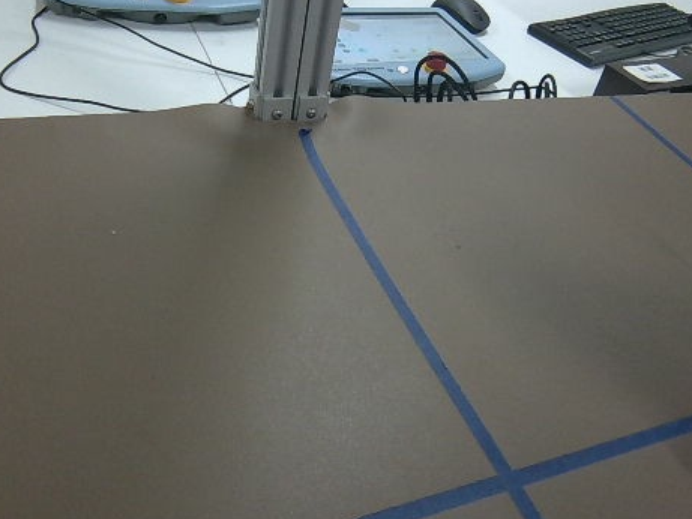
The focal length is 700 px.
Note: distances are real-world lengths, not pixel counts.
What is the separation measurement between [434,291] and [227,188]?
180 millimetres

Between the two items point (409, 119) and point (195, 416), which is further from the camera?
point (409, 119)

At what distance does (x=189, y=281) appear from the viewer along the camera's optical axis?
0.46 metres

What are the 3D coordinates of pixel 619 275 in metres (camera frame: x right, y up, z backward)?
(0.214, -0.012, -0.542)

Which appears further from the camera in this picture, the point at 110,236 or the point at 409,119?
the point at 409,119

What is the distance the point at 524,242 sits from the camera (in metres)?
0.55

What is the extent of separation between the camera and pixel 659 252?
0.57m

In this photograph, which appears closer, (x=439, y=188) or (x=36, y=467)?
(x=36, y=467)

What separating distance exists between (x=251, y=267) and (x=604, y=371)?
0.25 meters

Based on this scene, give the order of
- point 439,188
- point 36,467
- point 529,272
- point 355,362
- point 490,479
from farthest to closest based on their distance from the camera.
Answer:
point 439,188, point 529,272, point 355,362, point 490,479, point 36,467

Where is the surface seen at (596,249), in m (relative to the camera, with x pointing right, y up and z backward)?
(0.204, 0.008, -0.563)

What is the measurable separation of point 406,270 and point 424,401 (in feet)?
0.38

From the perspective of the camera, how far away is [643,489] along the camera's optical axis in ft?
1.30

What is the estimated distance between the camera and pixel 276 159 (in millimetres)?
579

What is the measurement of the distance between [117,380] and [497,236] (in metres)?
0.31

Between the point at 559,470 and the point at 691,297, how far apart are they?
223 millimetres

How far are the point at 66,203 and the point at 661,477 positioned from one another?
425 mm

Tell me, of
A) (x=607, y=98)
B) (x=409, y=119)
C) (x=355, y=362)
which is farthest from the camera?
(x=607, y=98)

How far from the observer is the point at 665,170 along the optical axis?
68.3 cm

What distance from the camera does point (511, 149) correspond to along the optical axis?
66.1 cm

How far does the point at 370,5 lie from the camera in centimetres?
115.8

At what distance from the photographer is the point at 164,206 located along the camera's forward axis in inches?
20.12

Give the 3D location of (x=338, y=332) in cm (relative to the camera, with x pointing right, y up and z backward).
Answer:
(-0.5, -4.6, -44.7)
